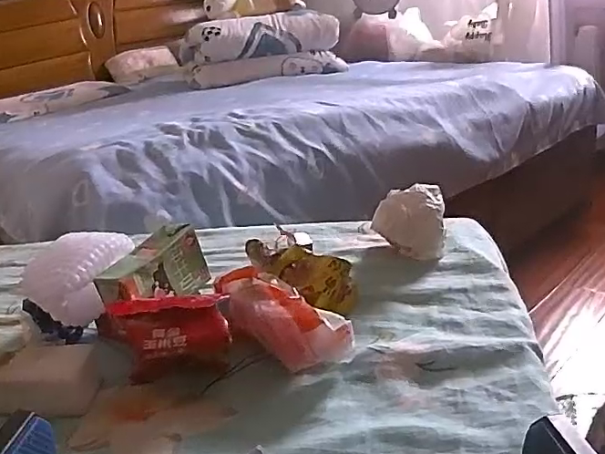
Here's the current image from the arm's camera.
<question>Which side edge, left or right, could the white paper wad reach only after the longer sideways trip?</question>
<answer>Left.</answer>
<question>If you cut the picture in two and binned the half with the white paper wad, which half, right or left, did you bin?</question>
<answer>Right.</answer>
